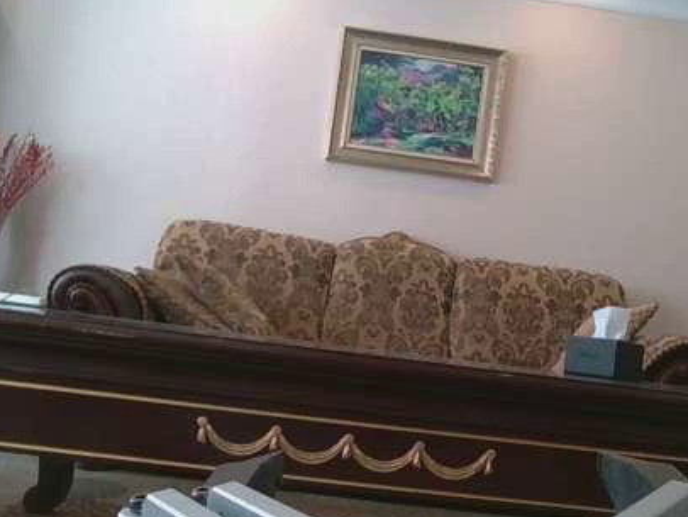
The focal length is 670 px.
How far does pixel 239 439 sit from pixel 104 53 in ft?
9.398

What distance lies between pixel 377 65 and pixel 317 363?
2.573m

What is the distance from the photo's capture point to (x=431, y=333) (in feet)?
9.213

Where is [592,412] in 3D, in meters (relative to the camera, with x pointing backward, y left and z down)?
(-0.983, -0.385, 0.239)

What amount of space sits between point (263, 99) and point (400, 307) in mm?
1258

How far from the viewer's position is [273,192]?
10.717 feet

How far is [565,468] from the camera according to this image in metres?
0.984

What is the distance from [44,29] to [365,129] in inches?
63.33

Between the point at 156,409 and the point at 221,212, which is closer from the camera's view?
the point at 156,409

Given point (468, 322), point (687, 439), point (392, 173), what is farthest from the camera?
point (392, 173)

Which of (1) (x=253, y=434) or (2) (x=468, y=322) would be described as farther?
(2) (x=468, y=322)

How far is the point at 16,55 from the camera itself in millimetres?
3411

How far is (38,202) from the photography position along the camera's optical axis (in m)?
3.316

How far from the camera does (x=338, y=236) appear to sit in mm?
3224

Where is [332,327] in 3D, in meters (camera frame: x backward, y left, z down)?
(-2.828, 0.043, 0.297)

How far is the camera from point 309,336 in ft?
8.905

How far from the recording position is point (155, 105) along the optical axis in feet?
10.982

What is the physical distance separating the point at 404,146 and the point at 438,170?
7.88 inches

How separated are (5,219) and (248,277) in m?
1.273

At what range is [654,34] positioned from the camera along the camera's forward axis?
3.274m

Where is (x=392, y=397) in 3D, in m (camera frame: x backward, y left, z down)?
(-1.001, -0.074, 0.213)

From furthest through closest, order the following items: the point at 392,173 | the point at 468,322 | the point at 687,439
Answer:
the point at 392,173 > the point at 468,322 > the point at 687,439

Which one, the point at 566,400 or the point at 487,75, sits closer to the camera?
the point at 566,400
